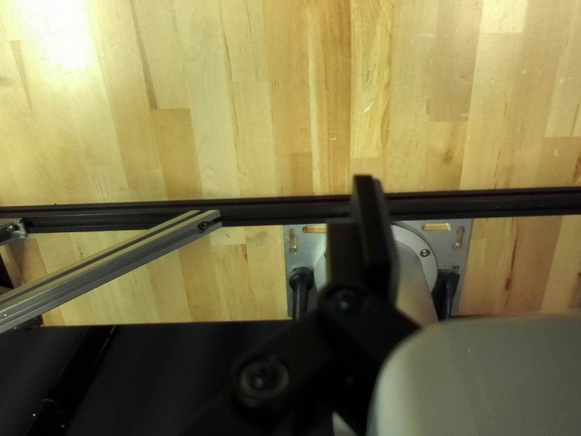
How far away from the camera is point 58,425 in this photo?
75.3 centimetres

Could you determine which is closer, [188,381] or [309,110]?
[309,110]

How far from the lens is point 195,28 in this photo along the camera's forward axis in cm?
43.5

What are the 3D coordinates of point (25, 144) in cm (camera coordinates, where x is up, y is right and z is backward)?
(6.8, -24.3, -49.6)

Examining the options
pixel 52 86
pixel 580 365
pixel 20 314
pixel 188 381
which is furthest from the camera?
pixel 188 381

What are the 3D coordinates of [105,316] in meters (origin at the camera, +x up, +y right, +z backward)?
(-0.110, -0.207, -0.602)

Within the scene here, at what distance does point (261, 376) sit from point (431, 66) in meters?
0.403

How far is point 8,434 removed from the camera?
0.713 metres

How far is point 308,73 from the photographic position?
17.73 inches

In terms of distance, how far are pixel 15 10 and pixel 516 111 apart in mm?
430

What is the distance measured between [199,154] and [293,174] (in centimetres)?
8.9

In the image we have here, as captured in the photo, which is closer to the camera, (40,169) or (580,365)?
(580,365)

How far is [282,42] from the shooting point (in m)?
0.438

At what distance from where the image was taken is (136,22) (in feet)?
1.426

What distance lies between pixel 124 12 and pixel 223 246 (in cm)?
23.6

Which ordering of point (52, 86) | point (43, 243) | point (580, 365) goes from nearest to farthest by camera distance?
point (580, 365)
point (52, 86)
point (43, 243)

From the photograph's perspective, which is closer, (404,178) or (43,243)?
(404,178)

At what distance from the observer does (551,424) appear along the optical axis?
0.204 ft

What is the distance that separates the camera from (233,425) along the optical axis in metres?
0.088

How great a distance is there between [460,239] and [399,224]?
7.0 centimetres

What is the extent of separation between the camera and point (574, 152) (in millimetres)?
478

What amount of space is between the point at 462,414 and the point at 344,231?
69 mm

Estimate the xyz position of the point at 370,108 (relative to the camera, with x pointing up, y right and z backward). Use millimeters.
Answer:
(97, 71, -464)
